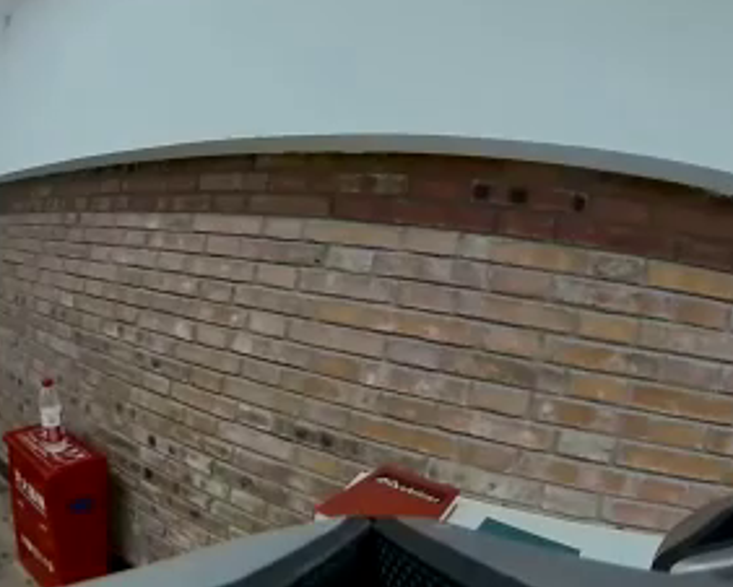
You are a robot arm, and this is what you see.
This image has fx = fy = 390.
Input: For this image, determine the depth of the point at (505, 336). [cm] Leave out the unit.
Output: 73.8
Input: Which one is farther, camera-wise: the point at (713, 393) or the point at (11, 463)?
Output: point at (11, 463)
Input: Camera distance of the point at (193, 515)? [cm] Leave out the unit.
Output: 96.2
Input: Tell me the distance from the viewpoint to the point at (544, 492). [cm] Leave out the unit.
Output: 67.9
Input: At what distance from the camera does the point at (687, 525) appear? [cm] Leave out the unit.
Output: 15.6
